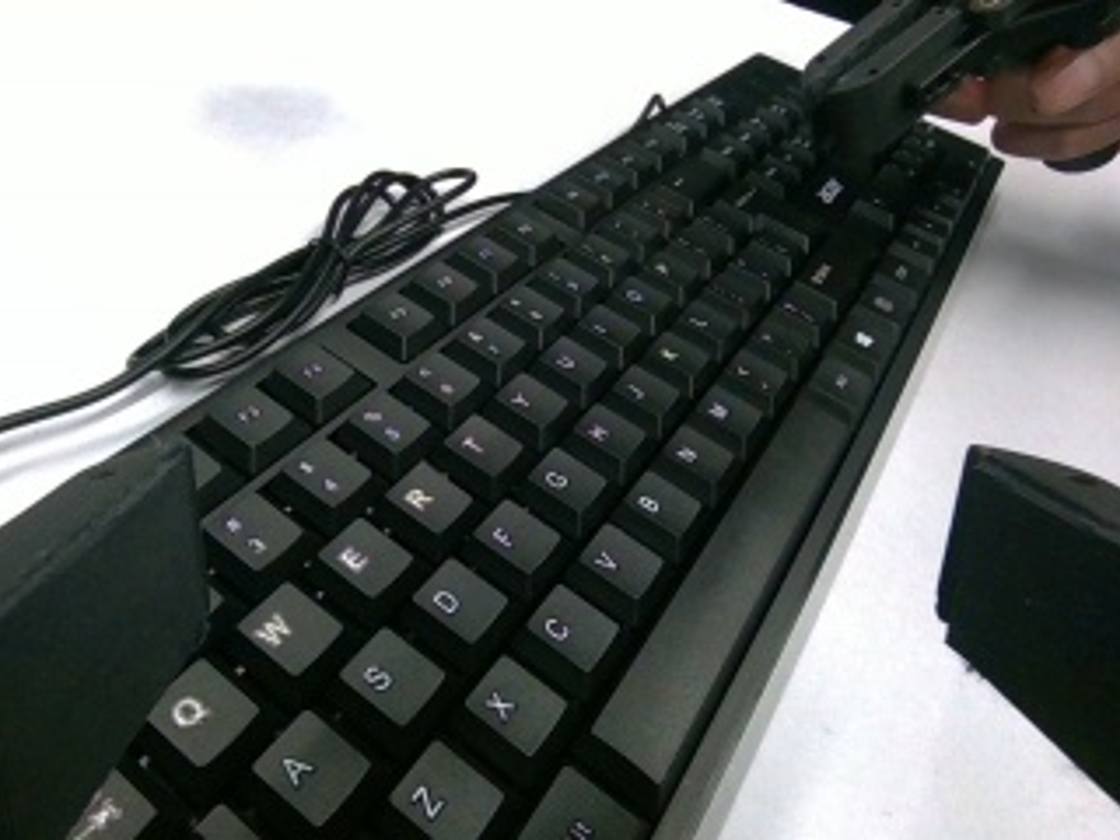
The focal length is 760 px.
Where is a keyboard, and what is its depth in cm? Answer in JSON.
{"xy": [526, 474], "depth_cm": 16.8}
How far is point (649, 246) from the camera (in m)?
0.234
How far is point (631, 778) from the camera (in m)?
0.126
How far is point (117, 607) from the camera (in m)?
0.071
